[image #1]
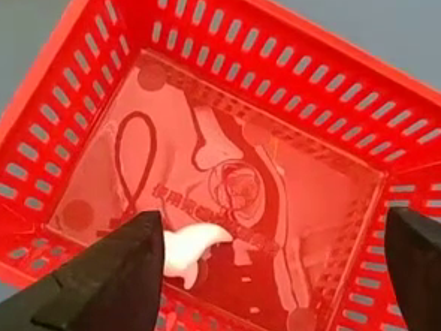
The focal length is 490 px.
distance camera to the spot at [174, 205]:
7.8in
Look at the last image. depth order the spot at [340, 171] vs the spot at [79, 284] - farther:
The spot at [340, 171]
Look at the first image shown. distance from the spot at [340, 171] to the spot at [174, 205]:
2.9in
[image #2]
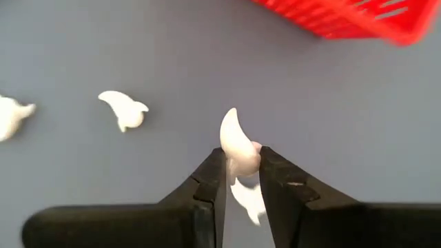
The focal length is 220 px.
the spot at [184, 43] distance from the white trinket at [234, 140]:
3.2in
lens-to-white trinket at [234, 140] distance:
4.1in
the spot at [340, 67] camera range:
6.3in
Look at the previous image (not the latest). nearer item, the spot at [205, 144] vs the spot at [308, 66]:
The spot at [308, 66]
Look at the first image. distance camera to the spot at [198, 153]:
8.0in
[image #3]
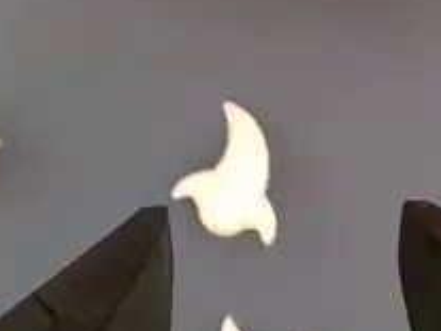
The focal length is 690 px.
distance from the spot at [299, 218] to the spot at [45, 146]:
2.6in
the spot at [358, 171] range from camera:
7.3in
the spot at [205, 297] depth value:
7.0in
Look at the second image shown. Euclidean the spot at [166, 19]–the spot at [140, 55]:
1.1in
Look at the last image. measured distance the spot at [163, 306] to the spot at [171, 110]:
3.3in
